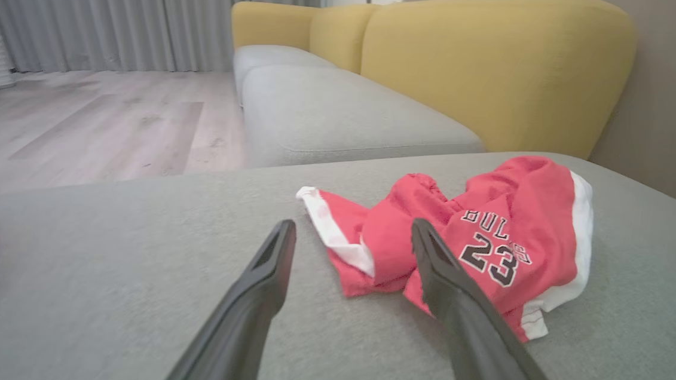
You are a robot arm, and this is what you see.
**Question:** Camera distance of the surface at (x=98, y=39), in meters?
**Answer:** 2.966 m

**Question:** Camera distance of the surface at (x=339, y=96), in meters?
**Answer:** 0.888 m

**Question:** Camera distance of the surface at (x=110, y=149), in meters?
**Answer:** 1.366 m

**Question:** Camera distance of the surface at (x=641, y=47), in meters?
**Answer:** 0.673 m

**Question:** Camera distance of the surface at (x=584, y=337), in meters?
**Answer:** 0.194 m

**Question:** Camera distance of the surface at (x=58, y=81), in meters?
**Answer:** 2.536 m

